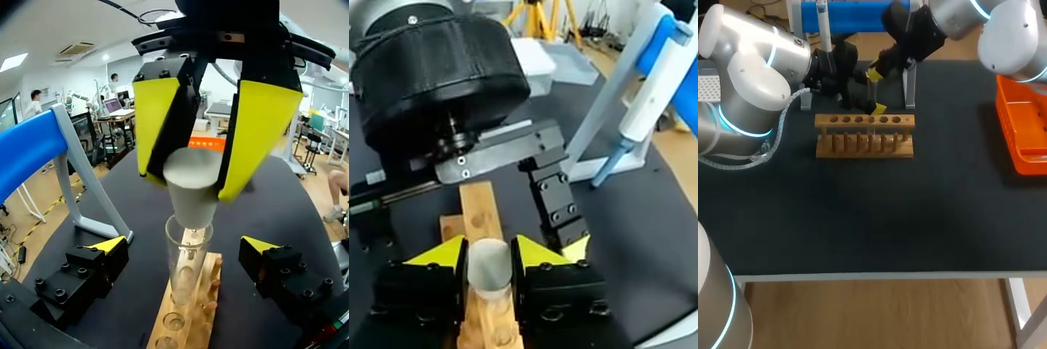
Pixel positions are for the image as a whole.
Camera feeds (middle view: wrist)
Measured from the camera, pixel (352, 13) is 11.5 cm away.
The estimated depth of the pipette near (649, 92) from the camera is 21.8 cm.
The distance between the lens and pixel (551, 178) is 16.6 cm.
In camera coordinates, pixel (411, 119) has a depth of 7.9 cm.
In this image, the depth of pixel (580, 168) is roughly 42.2 cm.
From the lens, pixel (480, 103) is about 8.7 cm away.
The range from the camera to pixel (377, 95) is 7.5 cm.
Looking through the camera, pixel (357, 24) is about 12.2 cm away.
